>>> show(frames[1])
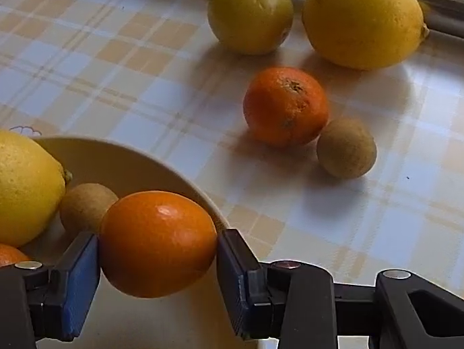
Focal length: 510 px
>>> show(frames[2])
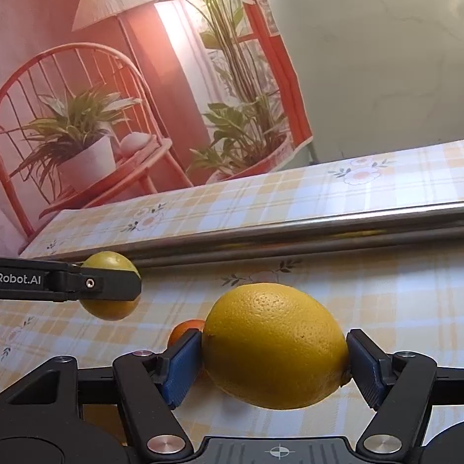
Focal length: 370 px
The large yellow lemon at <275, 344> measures 51mm across.
